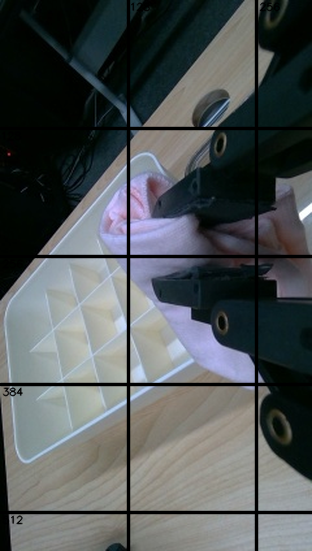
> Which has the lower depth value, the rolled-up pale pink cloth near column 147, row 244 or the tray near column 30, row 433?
rolled-up pale pink cloth
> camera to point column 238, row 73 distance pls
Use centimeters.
31.7
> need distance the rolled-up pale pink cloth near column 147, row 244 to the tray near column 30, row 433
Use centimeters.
32.2
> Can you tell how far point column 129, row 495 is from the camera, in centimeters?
28.7
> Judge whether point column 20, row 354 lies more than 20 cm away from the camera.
Yes.
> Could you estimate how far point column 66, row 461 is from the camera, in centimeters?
35.6
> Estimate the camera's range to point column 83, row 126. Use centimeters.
174.2
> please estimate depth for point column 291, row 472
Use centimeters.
20.5
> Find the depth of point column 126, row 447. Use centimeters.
30.2
